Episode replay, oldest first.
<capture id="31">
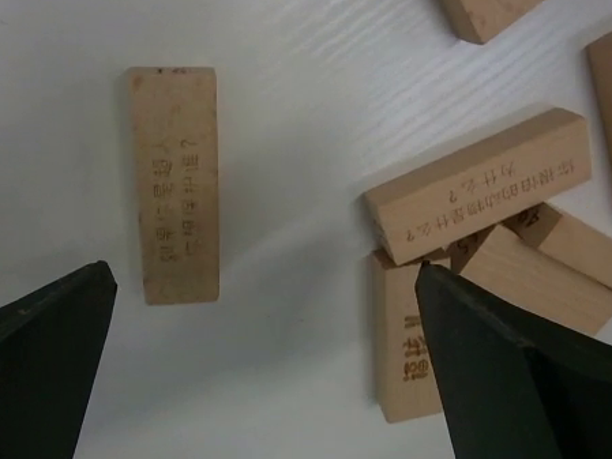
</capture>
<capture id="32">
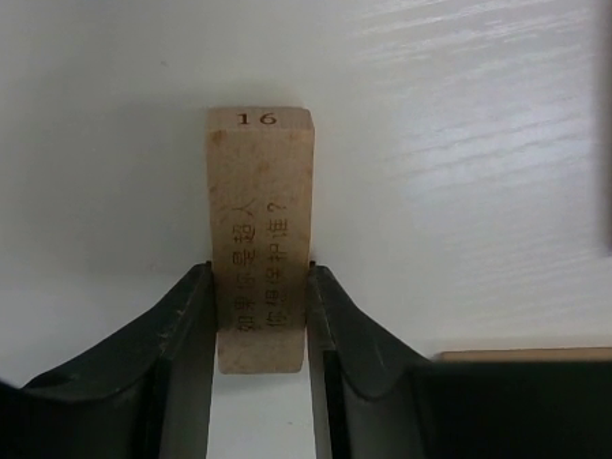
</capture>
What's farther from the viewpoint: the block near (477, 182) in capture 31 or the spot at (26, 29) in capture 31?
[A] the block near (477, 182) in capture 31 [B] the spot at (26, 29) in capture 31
A
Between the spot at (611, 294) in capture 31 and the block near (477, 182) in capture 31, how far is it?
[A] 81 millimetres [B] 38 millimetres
A
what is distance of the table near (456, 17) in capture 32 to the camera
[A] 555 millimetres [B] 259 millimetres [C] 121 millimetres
C
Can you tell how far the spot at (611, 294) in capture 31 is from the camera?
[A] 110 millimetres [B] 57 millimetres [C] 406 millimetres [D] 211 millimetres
D
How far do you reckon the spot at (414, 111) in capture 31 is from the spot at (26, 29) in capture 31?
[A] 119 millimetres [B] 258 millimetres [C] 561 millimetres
A
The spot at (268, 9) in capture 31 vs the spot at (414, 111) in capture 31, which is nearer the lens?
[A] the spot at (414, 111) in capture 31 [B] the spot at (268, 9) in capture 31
B
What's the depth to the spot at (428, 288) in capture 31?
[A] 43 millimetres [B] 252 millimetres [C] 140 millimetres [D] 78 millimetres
C
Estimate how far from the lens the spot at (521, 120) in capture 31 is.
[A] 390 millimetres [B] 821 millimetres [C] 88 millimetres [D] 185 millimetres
D
